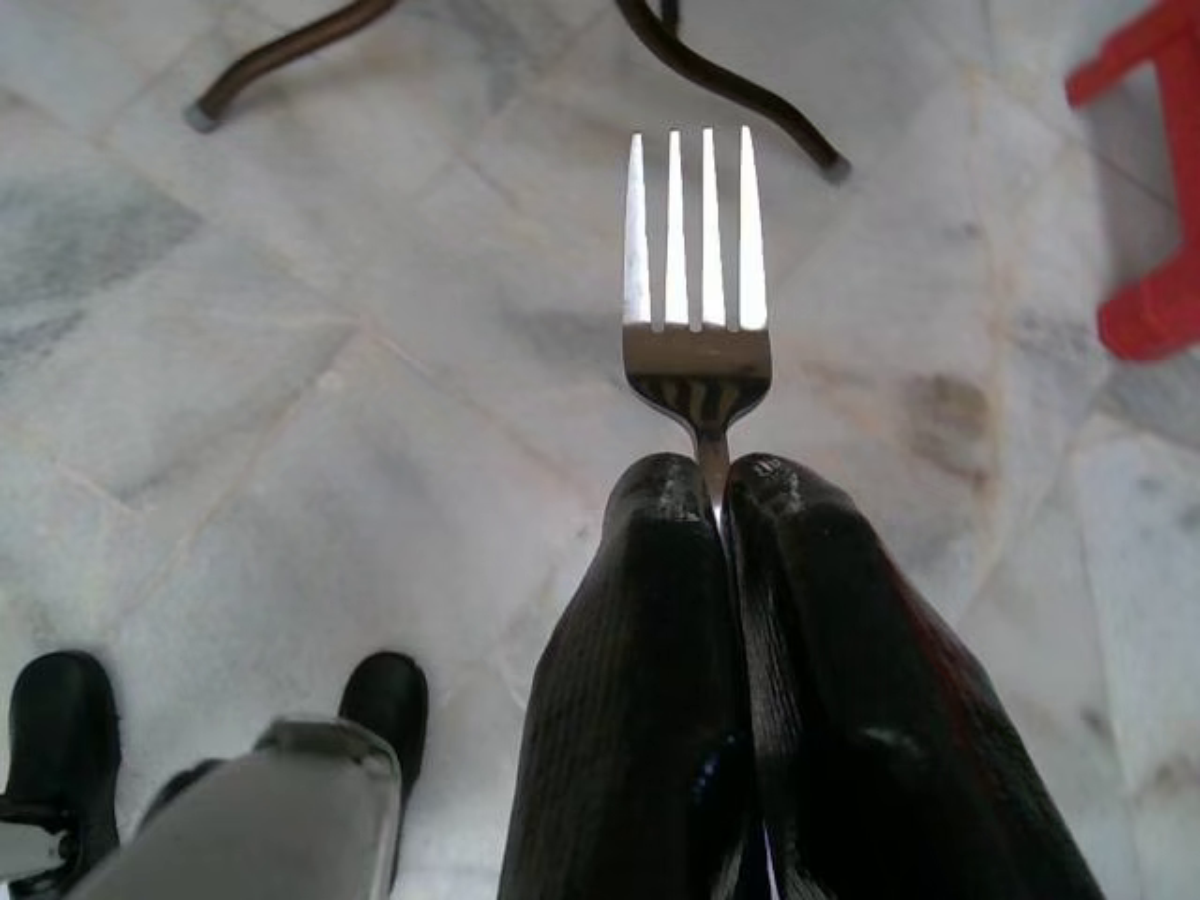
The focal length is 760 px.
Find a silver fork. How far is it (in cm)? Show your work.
Pixel: (702, 374)
Edges: (623, 334), (765, 324)
Size in the image = √((765 - 623)² + (334 - 324)²) = 142 px
True size ≈ 2.3 cm
Distance from the camera = focal length × true size / size in the image = 760 × 2.3 / 142 = 12.3 cm
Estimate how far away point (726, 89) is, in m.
0.778
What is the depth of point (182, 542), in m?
0.634
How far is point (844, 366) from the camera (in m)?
0.748
